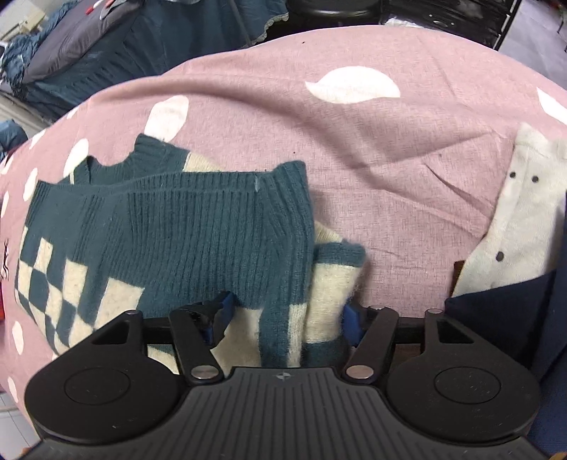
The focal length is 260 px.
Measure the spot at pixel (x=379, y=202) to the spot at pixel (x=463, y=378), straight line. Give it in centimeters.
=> 11 centimeters
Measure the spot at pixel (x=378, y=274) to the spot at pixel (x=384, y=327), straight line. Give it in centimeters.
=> 7 centimeters
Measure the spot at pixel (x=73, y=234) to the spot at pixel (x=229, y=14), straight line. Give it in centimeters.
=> 63 centimeters
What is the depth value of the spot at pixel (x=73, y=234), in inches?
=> 8 inches
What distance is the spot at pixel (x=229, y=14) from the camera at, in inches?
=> 19 inches
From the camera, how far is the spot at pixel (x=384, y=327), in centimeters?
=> 8 centimeters
